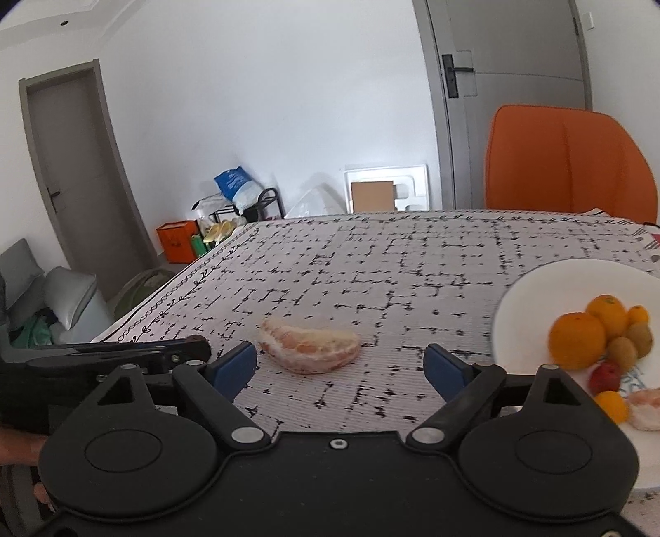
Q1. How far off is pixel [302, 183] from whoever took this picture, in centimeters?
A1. ~180.4 centimeters.

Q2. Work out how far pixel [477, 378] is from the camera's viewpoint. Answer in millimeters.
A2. ~81 millimeters.

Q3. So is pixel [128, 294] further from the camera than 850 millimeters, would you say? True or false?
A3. True.

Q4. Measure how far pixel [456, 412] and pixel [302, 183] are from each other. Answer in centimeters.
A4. ~185.0 centimeters.

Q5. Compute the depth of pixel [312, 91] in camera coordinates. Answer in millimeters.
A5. ~1476 millimeters.

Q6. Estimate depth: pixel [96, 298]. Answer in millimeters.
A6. ~1179 millimeters.

